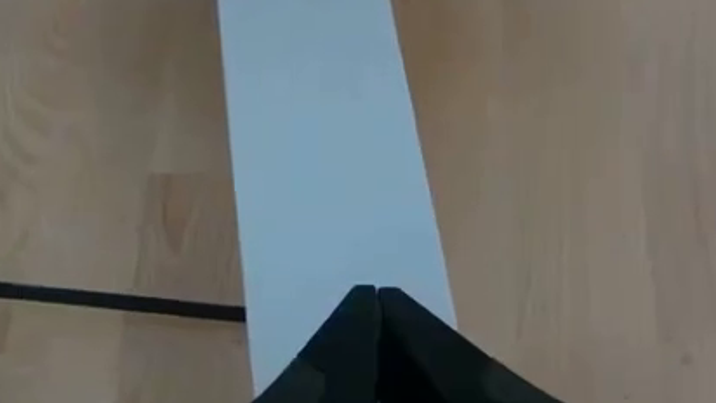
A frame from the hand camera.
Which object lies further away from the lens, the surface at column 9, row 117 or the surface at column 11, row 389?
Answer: surface at column 9, row 117
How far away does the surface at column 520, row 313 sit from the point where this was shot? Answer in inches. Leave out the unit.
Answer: 8.0
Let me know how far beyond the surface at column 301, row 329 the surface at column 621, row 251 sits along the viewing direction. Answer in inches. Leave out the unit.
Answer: 3.6
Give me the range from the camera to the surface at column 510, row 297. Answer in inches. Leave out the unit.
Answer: 8.1
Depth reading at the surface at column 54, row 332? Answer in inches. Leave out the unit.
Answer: 8.1
